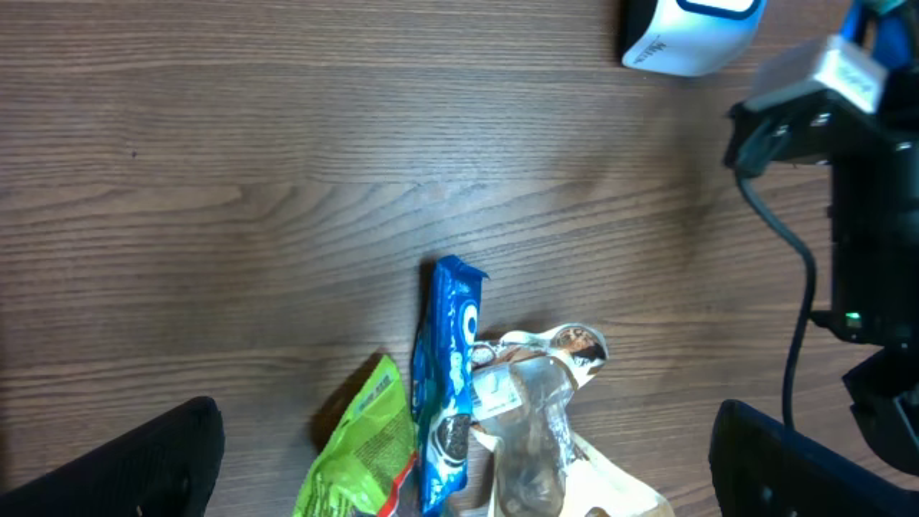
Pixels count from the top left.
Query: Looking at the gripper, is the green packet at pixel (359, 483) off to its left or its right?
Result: left
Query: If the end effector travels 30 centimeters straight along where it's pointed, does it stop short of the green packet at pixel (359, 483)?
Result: nope
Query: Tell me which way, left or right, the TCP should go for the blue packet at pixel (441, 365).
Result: left
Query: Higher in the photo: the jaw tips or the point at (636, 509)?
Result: the jaw tips
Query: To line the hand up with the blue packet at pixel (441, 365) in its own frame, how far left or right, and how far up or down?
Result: left: 1.4 centimeters; down: 14.4 centimeters
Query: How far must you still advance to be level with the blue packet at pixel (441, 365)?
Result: 19.8 centimeters
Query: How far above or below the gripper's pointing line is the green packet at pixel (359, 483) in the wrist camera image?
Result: down: 19.2 centimeters
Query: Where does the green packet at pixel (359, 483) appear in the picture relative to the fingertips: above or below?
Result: below
